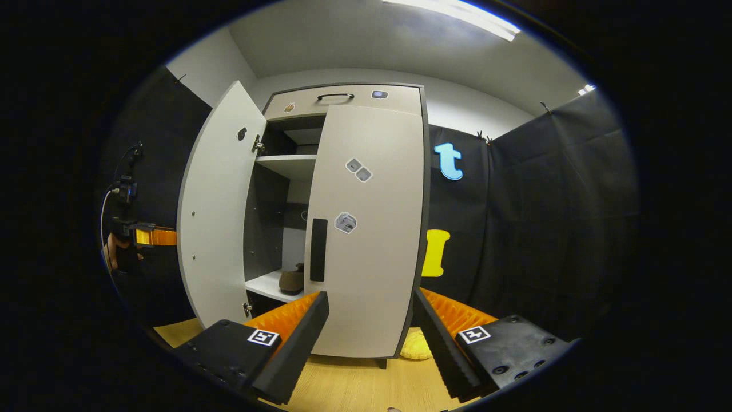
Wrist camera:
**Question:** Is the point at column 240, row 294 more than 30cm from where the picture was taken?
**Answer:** yep

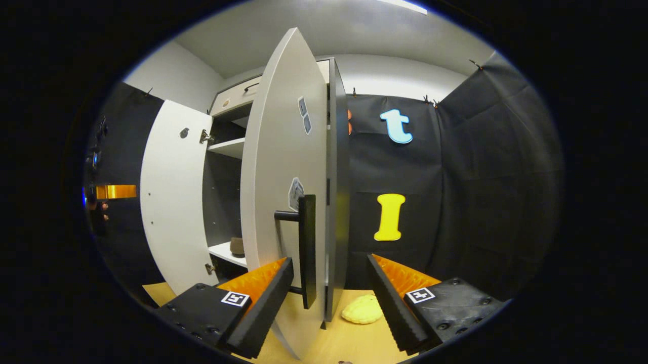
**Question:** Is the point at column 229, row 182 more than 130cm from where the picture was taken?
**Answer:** nope

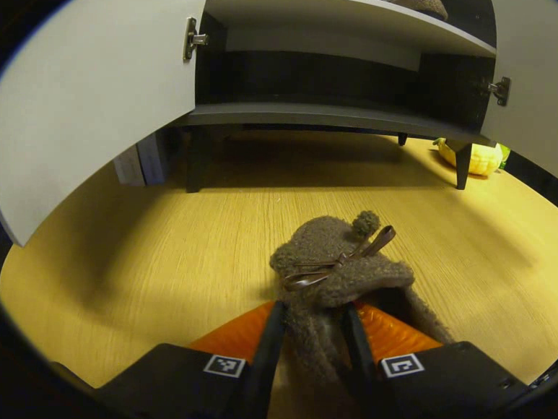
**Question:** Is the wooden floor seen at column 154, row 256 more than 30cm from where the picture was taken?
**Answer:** nope

